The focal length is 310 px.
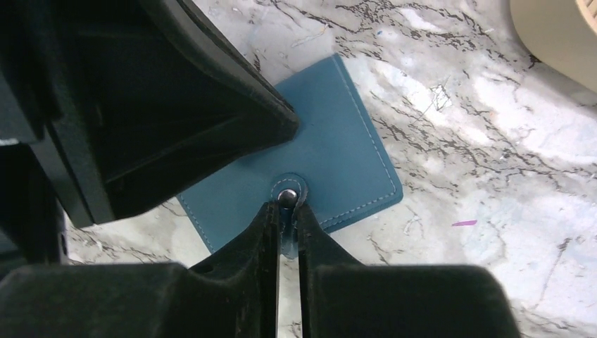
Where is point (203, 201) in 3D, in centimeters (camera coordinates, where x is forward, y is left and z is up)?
(15.7, 5.0, -1.6)

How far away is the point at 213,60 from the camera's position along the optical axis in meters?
0.07

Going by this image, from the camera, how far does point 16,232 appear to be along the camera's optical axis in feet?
0.22

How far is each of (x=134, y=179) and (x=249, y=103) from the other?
0.04 m

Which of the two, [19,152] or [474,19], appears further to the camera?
[474,19]

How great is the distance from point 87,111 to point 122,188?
35 mm

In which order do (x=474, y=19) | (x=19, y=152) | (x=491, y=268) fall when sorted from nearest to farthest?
(x=19, y=152) < (x=474, y=19) < (x=491, y=268)

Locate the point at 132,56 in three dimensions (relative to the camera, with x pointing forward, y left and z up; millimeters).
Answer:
(66, 37, 25)

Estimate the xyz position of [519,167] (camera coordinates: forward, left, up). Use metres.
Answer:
(0.148, -0.107, 0.001)

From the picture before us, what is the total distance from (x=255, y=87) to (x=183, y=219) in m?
0.11

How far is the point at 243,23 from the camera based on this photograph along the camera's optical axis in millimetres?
149

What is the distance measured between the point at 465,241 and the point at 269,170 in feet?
0.36

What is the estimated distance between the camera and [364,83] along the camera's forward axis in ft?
0.49

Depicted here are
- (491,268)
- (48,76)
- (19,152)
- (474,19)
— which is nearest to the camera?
(48,76)

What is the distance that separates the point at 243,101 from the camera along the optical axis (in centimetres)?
9.9

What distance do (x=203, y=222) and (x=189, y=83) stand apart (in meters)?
0.10

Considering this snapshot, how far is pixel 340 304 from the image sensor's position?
0.03 m

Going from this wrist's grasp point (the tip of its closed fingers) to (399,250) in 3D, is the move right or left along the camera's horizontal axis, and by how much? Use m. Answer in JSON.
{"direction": "right", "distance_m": 0.059}

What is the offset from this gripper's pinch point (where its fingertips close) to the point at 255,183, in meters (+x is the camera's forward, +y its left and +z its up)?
(0.003, 0.017, 0.013)

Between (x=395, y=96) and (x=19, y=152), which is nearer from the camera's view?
(x=19, y=152)

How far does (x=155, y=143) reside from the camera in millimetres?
87

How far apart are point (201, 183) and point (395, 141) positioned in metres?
0.10

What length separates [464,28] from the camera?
138mm

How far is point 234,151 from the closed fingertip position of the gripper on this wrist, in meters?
0.04

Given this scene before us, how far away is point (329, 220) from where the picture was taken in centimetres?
15.3

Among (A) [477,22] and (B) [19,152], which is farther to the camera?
(A) [477,22]

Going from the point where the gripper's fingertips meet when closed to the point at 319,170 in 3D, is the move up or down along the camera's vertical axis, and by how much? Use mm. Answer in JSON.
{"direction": "up", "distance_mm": 19}
